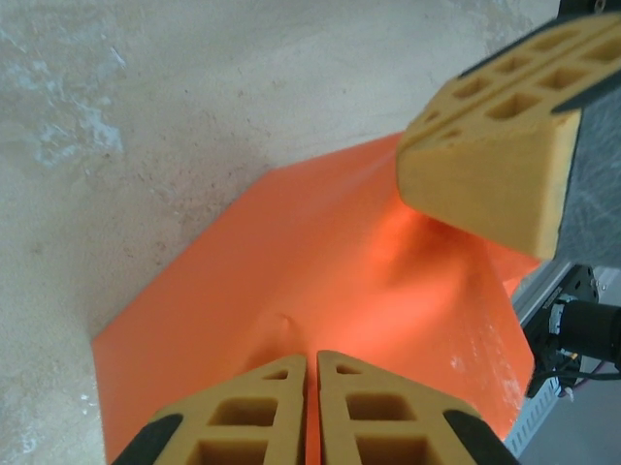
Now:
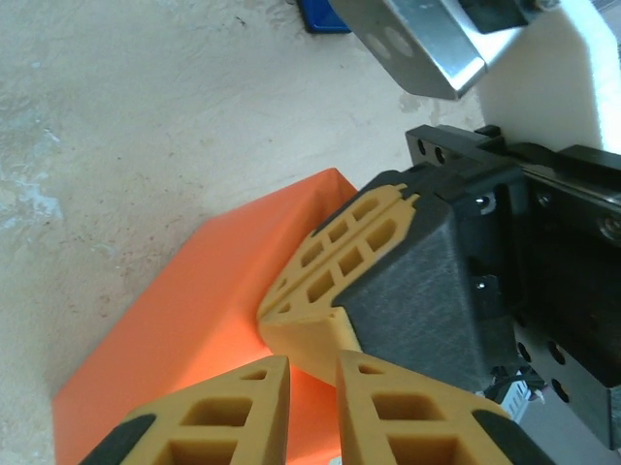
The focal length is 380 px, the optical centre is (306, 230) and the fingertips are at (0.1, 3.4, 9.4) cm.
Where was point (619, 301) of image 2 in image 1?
out of view
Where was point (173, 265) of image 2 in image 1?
[231, 215]
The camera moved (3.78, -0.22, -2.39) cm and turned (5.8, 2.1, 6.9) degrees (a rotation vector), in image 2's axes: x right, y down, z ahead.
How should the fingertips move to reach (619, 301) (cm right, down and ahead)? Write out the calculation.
Match in image 1: out of view, so can't triangulate
Depth: about 8.0 cm
Right of the camera = (x - centre x) * depth / focal length = (619 - 306) * 8.0 / 380 = 6.6 cm
Down from the camera = (y - centre y) * depth / focal length = (301 - 230) * 8.0 / 380 = 1.5 cm
From the fingertips = (right, down, depth) - fingertips = (6.6, 1.5, 8.0) - (0.1, 3.4, 9.4) = (6.5, -1.9, -1.4) cm
Would the fingertips close on that exact spot? no
